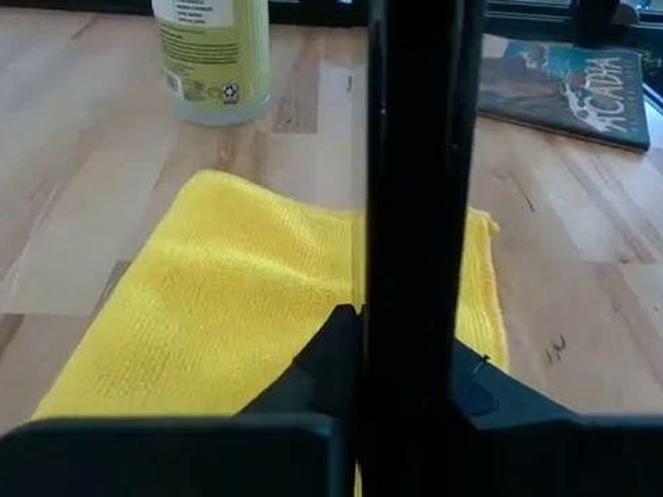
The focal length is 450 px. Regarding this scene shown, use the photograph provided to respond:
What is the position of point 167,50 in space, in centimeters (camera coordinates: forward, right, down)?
(27.4, -10.0, -12.1)

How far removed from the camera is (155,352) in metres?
0.157

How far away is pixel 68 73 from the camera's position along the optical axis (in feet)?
1.128

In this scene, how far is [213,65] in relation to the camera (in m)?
0.272

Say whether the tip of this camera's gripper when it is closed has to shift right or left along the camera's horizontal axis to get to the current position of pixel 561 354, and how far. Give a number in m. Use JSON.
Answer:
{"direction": "right", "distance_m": 0.081}

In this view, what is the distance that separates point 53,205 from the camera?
22.9 centimetres

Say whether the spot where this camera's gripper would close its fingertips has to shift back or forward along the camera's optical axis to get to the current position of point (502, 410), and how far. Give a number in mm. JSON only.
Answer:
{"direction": "back", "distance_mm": 50}

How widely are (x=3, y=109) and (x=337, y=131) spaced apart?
0.224 meters

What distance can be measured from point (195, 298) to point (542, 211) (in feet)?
0.622

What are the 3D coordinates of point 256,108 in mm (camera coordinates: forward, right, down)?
(307, -51, -96)

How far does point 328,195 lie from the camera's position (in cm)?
24.8

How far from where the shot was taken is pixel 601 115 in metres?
0.324

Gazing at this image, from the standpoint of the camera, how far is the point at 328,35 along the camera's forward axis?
44.1cm

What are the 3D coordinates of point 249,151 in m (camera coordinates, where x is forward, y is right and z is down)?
(0.278, -0.051, -0.060)

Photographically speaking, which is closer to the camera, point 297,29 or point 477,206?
point 477,206

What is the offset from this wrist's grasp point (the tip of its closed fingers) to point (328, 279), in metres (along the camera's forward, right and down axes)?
(0.075, -0.013, -0.007)

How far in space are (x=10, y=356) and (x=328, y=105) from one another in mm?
248

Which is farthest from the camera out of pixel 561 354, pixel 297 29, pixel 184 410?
pixel 297 29

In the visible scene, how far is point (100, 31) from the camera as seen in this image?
414 millimetres

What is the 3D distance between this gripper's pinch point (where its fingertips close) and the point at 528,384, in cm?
9.1

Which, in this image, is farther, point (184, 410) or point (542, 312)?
point (542, 312)

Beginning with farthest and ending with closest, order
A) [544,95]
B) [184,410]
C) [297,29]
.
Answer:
[297,29]
[544,95]
[184,410]

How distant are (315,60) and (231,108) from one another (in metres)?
0.133

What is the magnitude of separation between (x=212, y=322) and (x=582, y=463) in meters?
0.149

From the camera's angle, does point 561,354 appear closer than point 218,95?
Yes

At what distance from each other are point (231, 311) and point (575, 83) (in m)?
0.342

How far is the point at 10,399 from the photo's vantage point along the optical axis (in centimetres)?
15.3
